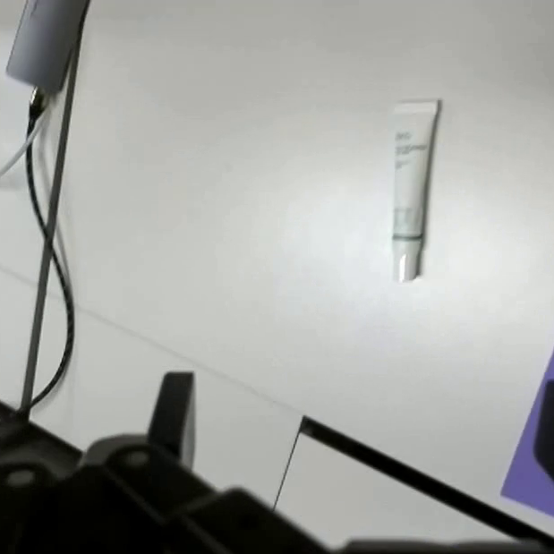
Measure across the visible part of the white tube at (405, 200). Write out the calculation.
True span ≈ 13.9 cm
Endpoints: (395, 278), (418, 102)
Apparent span = sqrt((418 - 395)^2 + (278 - 102)^2) = 177 px
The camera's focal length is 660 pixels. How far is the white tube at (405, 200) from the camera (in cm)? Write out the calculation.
Depth = focal length * true span / apparent span = 660 * 13.9 / 177 = 51.8 cm
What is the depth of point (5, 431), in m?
0.809
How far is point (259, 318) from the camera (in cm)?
63.0
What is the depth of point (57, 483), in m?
0.114
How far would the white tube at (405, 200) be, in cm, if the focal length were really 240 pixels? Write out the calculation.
Depth = focal length * true span / apparent span = 240 * 13.9 / 177 = 18.8 cm
